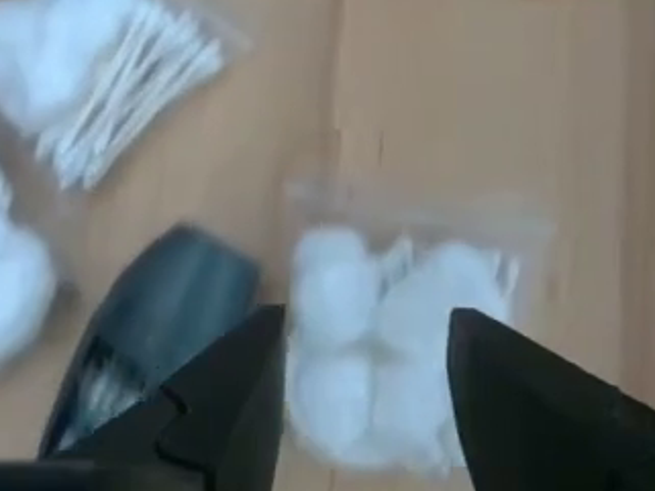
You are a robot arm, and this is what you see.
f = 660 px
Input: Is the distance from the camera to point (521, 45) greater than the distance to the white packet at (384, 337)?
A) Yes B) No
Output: A)
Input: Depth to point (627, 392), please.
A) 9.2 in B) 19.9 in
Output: A)
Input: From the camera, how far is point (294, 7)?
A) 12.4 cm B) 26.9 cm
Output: B)
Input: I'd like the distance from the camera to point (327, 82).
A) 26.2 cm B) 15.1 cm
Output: A)
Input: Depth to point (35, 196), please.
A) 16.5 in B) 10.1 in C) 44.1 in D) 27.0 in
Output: B)
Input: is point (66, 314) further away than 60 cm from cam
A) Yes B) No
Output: B)
